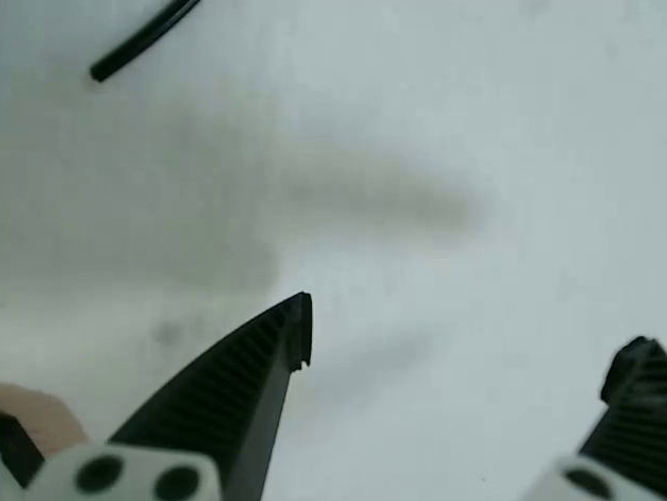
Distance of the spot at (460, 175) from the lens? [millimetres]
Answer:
The spot at (460, 175) has a depth from the camera of 142 mm.
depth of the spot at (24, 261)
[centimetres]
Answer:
The camera sees the spot at (24, 261) at a depth of 11.7 cm.
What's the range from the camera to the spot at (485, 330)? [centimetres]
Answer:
Relative to the camera, the spot at (485, 330) sits at a depth of 16.4 cm.
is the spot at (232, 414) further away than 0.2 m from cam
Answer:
No
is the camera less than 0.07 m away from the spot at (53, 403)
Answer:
No
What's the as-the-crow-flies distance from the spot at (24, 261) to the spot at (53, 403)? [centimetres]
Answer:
The actual distance between the spot at (24, 261) and the spot at (53, 403) is close to 4.2 cm.
